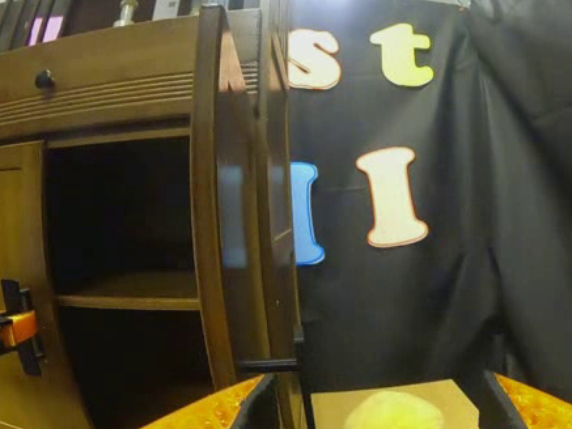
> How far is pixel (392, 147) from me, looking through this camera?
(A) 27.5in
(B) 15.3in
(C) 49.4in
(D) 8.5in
C
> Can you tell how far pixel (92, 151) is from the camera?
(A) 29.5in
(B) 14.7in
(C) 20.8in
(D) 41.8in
C
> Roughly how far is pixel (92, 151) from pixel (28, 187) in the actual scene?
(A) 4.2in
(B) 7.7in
A
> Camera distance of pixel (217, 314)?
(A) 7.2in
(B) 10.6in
A
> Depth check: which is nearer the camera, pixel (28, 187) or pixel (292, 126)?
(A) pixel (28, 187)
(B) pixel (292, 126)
A
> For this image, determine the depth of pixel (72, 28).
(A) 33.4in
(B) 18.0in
A
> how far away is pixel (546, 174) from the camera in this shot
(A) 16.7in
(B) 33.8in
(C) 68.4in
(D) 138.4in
B
